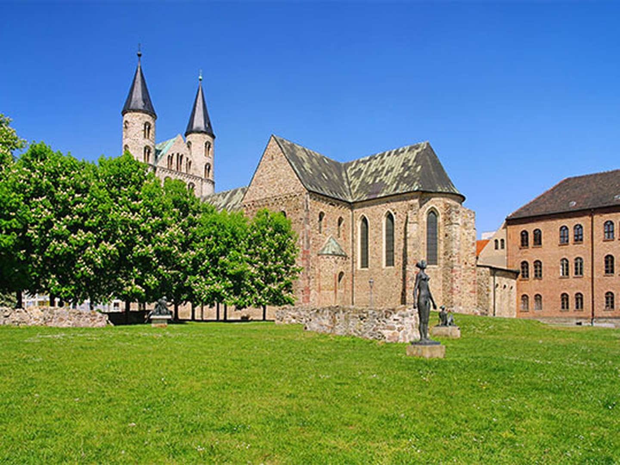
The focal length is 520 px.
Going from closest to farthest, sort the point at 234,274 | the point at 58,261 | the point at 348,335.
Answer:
the point at 348,335
the point at 58,261
the point at 234,274

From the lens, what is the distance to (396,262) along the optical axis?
42.3 meters

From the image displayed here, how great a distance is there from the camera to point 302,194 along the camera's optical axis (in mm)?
42312

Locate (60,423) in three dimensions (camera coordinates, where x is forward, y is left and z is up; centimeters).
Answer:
(810, 392, -299)

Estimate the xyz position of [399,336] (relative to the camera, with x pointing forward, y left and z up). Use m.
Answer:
(19.98, -3.46, -4.01)

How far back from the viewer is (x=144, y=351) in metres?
15.4

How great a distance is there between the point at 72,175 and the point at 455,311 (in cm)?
2807

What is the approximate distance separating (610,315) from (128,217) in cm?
4236

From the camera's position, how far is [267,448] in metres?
7.36

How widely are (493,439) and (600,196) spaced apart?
161 feet

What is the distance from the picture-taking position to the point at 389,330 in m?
20.0

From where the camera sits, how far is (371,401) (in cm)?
978

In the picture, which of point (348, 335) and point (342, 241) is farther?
point (342, 241)

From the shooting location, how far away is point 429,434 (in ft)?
26.4

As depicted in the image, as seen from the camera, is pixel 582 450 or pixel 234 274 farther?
pixel 234 274

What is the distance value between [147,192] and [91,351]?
698 inches

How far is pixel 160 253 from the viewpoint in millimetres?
31719

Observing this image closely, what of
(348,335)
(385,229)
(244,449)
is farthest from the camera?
(385,229)

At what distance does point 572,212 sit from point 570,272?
19.4 ft

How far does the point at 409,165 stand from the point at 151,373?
3618 cm

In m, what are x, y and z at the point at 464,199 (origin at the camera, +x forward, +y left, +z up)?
(43.19, -12.90, 2.72)

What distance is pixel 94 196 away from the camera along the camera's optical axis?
28.6 m
